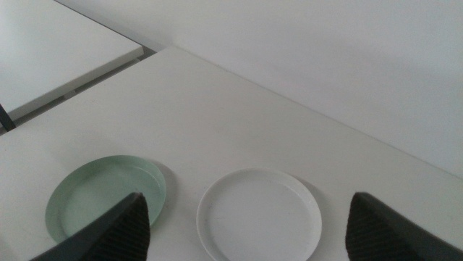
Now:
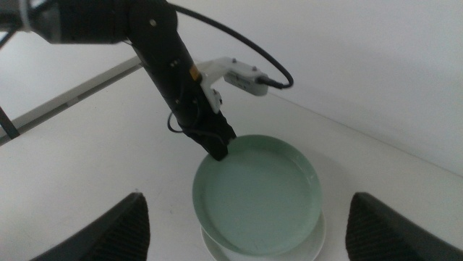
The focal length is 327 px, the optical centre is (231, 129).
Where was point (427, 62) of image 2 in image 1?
[425, 64]
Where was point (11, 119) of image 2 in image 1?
[8, 111]
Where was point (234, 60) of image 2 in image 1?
moved
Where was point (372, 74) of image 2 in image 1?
[370, 74]
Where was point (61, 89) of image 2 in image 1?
[58, 82]
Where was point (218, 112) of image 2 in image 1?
moved
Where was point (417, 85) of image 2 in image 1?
[415, 86]
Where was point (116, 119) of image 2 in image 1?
[113, 114]
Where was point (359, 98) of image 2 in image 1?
[357, 98]
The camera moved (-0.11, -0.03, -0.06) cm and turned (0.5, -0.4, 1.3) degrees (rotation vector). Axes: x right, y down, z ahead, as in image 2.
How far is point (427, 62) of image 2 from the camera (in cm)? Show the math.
Match in image 1: (425, 64)
Lens distortion: small
With the camera's turn undone = (425, 64) rotated by (-0.5, 0.4, -1.3) degrees = (426, 62)
Shift in x = 426 - 427 = -1 px, too small to triangulate
Estimated depth ~ 48.5 cm
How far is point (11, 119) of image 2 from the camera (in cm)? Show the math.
Match in image 1: (8, 111)
Lens distortion: small
With the camera's turn undone = (8, 111) rotated by (-0.5, 0.4, -1.3) degrees = (11, 119)
Shift in x = 11 - 11 = 0 px, too small to triangulate
Estimated depth ~ 70.8 cm
